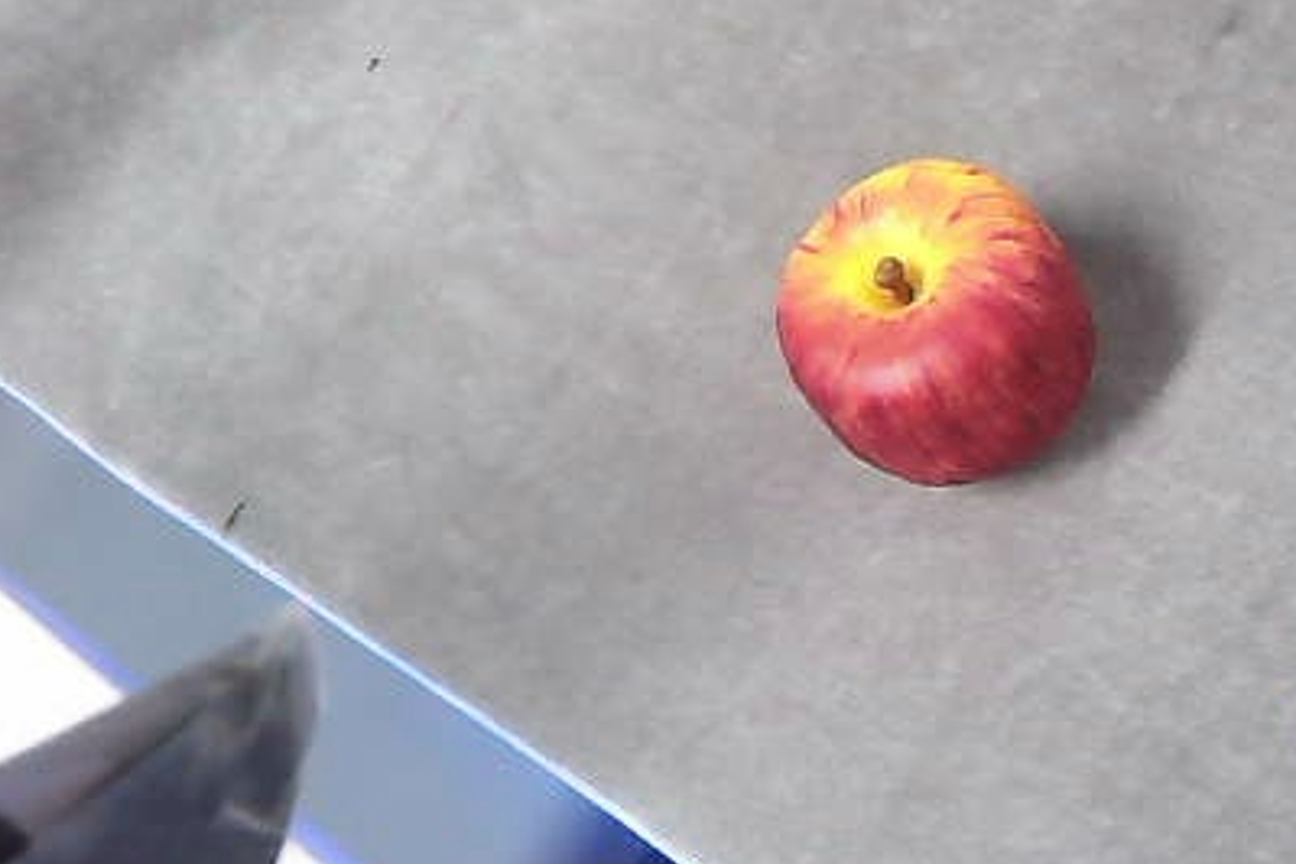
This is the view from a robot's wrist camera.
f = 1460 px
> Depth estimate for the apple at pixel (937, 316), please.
roughly 31.5 cm
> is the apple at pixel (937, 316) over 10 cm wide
no
